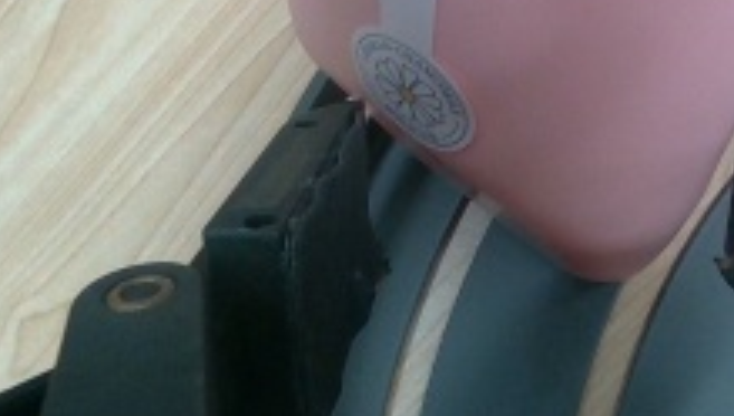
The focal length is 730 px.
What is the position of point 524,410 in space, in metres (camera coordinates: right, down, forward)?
(0.034, 0.043, 0.155)

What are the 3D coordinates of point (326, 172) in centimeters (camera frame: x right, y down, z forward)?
(-0.4, -0.4, 8.8)

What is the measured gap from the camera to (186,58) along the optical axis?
0.202 metres

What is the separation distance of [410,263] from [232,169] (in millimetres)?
53

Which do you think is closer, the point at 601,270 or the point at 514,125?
the point at 514,125

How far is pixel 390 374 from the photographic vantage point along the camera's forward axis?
0.166 m

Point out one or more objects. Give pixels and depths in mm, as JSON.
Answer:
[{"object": "pink bottle", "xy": [581, 38], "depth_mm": 92}]

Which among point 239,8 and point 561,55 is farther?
point 239,8

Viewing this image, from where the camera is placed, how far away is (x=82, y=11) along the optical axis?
0.217m

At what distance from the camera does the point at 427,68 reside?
0.334 ft

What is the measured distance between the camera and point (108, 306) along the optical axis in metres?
0.073

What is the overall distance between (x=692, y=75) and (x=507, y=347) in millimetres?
80

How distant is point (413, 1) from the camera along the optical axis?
9.5cm

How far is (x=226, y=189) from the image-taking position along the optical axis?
19.0 centimetres

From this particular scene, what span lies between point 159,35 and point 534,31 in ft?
0.462

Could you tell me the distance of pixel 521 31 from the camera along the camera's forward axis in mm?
92

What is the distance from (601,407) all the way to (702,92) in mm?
87

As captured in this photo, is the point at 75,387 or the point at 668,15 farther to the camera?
the point at 668,15
